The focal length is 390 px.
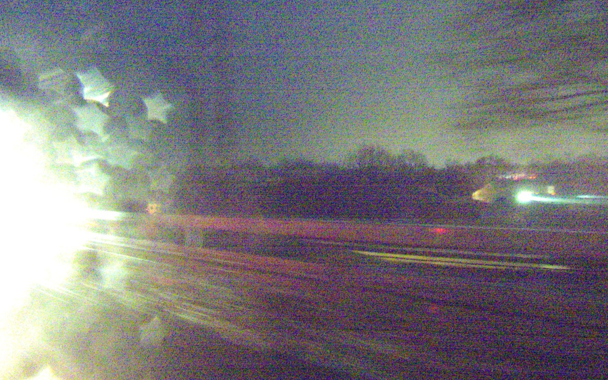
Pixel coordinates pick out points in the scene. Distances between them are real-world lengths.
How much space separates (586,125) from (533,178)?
3.39 metres

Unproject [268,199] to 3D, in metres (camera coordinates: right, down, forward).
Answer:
(-6.86, 1.74, 73.76)

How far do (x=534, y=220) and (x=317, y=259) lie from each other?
507 inches

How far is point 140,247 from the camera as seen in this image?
16.8m

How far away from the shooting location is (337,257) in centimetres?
1684

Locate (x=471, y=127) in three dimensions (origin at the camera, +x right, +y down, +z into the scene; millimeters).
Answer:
(3897, -1427, 9571)

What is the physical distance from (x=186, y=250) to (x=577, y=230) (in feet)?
49.6

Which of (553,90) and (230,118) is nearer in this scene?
(553,90)

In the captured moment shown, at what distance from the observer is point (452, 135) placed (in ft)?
32.6

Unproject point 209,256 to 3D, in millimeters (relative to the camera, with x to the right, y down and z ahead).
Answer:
(-3582, 2438, 14456)

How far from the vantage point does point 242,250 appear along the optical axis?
16.1m

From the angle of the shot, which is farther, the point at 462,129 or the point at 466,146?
the point at 466,146

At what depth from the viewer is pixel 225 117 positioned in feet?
62.9

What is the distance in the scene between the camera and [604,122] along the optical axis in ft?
28.9

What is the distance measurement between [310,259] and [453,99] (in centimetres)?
905

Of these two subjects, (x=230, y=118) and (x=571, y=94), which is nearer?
(x=571, y=94)

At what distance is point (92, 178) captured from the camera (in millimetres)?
31906

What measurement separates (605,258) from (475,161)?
712cm

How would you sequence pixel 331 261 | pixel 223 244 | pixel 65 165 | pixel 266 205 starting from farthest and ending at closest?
pixel 266 205
pixel 65 165
pixel 223 244
pixel 331 261

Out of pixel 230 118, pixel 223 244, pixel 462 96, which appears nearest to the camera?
pixel 462 96

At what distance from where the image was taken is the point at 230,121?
19.3m

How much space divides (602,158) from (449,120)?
14.0ft

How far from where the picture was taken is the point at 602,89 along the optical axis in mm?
7208
